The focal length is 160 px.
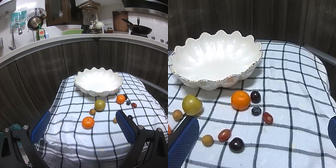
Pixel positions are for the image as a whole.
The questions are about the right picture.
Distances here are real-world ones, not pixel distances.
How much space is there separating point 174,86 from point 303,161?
383 mm

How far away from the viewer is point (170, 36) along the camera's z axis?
65.9 cm

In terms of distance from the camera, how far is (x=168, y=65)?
1.643 feet

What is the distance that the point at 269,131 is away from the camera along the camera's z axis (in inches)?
12.25

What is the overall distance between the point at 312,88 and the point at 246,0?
2.235 feet

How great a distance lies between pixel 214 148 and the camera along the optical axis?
11.08 inches

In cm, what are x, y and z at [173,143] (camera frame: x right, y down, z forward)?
(-4.4, 3.4, 7.5)

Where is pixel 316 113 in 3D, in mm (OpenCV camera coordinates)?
(145, 68, 330)

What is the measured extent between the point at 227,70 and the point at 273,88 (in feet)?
0.50

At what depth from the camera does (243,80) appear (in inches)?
17.42

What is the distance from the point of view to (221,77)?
44.4 cm

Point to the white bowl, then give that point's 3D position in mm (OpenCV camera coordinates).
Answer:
(215, 59), at (-125, -82, 526)

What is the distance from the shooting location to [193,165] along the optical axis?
9.81 inches

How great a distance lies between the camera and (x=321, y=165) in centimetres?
22.9

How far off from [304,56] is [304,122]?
0.28 m

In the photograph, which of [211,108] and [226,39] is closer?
[211,108]

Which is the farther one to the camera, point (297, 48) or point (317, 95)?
point (297, 48)

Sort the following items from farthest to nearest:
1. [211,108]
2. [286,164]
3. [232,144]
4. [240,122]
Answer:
[211,108]
[240,122]
[232,144]
[286,164]
